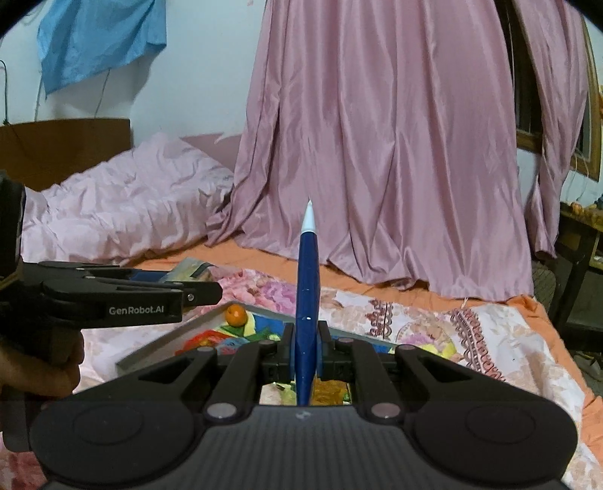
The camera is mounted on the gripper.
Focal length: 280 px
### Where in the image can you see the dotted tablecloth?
I'd need a view that shows the dotted tablecloth, and this one doesn't.

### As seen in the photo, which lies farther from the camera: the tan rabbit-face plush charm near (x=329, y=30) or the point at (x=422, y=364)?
I'd need a view that shows the tan rabbit-face plush charm, and this one doesn't.

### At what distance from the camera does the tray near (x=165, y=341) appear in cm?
32.9 centimeters

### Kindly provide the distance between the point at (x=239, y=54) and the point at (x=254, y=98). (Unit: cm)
47.7 centimeters

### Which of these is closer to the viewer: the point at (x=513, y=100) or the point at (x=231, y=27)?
The point at (x=513, y=100)

